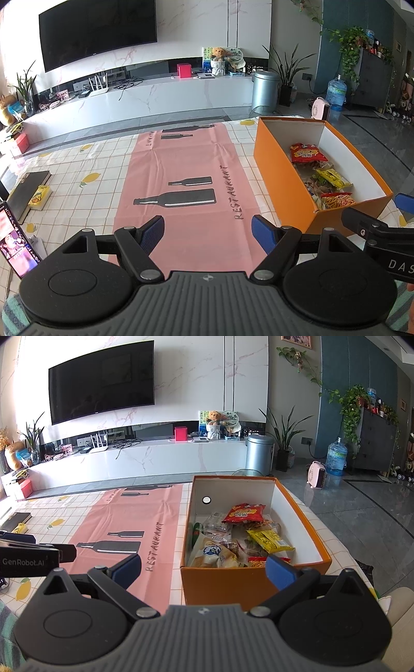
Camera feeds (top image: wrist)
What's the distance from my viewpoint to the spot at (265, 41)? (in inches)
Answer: The camera is 64.7 inches from the spot at (265, 41).
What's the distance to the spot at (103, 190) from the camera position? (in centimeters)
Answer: Maybe 41.3 centimeters.
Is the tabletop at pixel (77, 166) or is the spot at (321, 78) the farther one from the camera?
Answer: The spot at (321, 78) is the more distant one.
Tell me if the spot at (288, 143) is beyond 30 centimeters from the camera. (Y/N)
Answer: Y
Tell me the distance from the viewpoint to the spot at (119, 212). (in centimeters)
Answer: Looks like 36.8 centimeters.
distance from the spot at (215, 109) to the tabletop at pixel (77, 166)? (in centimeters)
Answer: I get 148.1 centimeters.
